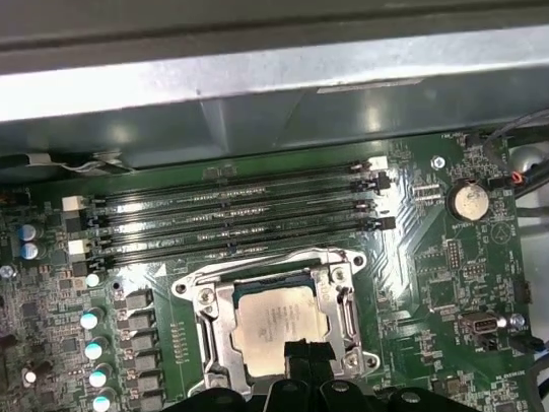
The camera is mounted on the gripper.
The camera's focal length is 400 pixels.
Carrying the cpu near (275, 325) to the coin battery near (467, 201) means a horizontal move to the right in the frame.
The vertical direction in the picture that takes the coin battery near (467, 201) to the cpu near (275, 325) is down.
